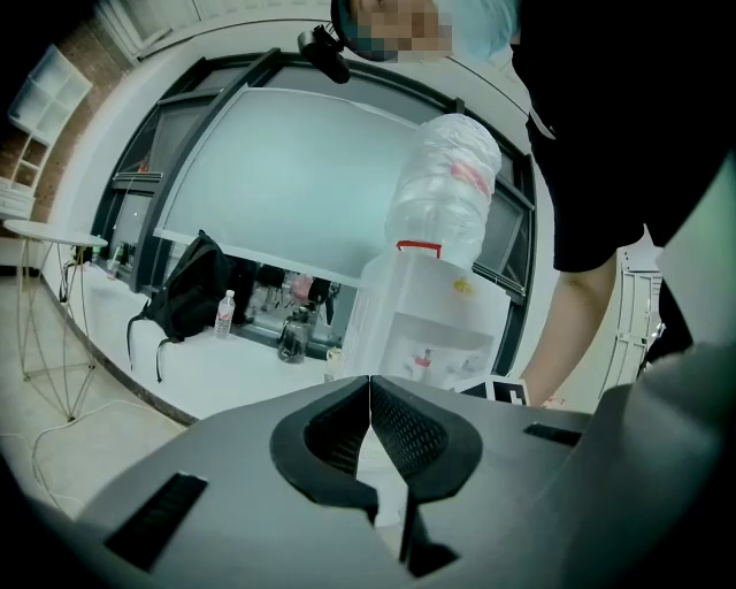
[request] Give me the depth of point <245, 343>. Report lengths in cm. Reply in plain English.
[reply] Depth: 76.1 cm.
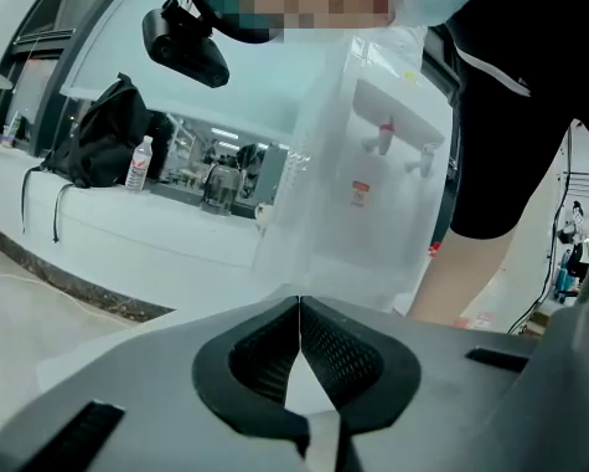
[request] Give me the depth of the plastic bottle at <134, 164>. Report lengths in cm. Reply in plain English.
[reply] Depth: 59.1 cm.
